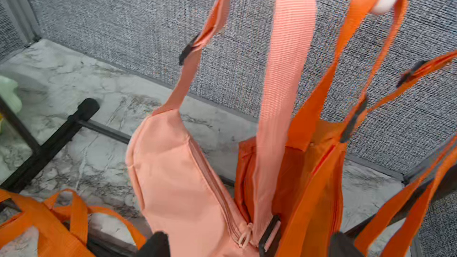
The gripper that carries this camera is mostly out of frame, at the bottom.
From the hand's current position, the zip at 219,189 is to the left.
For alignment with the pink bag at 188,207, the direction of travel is left.
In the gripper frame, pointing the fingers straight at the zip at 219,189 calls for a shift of 4.2 cm left and 13.9 cm down.
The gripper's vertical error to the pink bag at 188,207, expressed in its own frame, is 15.8 cm down.
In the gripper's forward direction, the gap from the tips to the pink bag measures 16.6 cm.
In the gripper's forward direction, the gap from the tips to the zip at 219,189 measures 17.7 cm.
